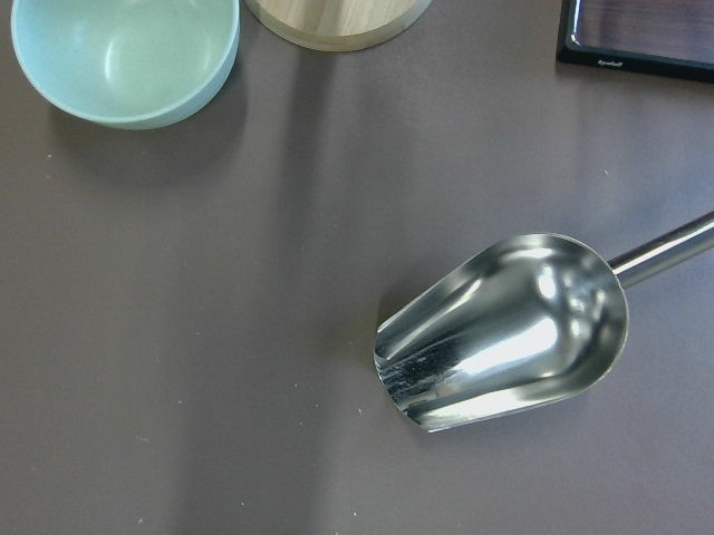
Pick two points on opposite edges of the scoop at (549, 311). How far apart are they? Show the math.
True span ≈ 9.4 cm
Edges: (529, 234), (572, 395)
Span in the image = √((572 - 529)² + (395 - 234)²) = 167 px
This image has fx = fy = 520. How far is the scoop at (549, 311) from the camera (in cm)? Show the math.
Distance from the camera = focal length × true span / span in the image = 520 × 9.4 / 167 = 29.3 cm
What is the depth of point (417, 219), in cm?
33.9
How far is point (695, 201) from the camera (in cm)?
33.6
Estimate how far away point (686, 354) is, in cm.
32.6
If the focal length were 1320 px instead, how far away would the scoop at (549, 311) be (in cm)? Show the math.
Distance from the camera = focal length × true span / span in the image = 1320 × 9.4 / 167 = 74.3 cm
